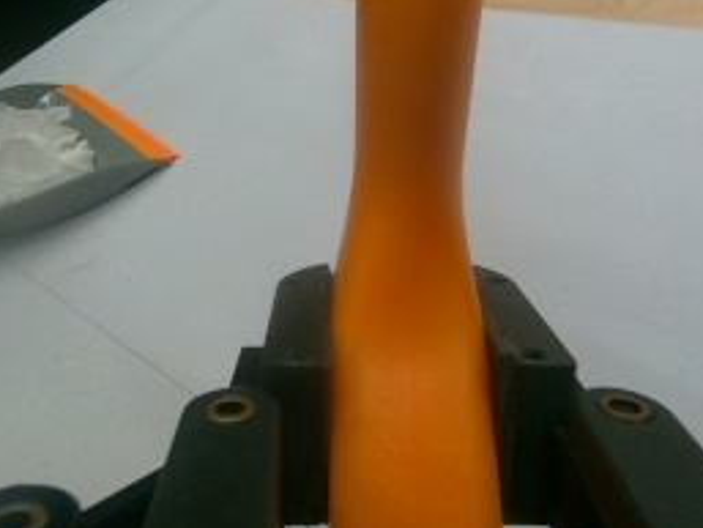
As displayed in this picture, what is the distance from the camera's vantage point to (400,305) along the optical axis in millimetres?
87

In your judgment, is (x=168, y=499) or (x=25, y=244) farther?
(x=25, y=244)

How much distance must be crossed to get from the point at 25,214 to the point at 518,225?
271 millimetres

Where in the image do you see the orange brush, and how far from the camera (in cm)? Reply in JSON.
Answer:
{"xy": [417, 228], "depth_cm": 9.7}

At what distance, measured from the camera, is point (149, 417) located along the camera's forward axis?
237 mm

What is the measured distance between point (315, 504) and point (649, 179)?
232mm

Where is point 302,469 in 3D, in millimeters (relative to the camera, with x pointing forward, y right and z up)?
(77, -6, -27)

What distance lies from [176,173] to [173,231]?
0.167 feet

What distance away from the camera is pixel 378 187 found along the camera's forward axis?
10.3 cm

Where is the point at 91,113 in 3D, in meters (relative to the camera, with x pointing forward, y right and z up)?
(0.391, -0.172, 0.100)

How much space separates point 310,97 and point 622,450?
0.33m

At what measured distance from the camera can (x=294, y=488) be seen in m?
0.08

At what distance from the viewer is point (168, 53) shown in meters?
0.46

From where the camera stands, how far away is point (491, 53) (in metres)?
0.35

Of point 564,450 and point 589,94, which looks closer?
point 564,450

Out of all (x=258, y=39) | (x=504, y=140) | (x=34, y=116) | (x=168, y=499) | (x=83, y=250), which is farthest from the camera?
(x=258, y=39)

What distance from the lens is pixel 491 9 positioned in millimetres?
423

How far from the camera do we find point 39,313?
295mm
